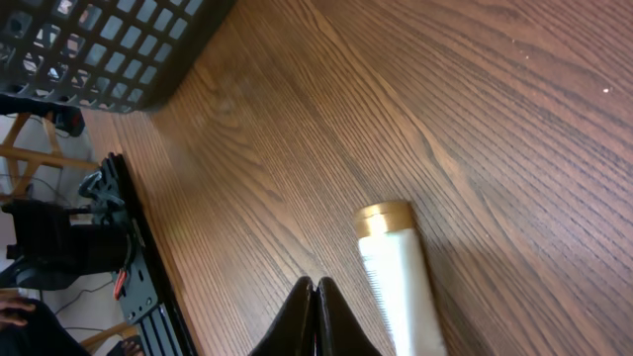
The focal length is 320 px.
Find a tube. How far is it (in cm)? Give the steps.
Position in the image: (390, 247)
Edge pixels: (372, 289), (427, 274)
Apparent size = √((427 − 372)² + (289 − 274)²) = 57 px
Real size ≈ 4.6 cm
Depth = focal length × real size / apparent size = 320 × 4.6 / 57 = 25.8 cm
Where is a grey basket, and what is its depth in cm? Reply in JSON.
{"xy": [100, 54], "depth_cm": 36.2}
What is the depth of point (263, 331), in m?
0.351
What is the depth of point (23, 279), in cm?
33.7
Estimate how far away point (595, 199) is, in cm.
23.4
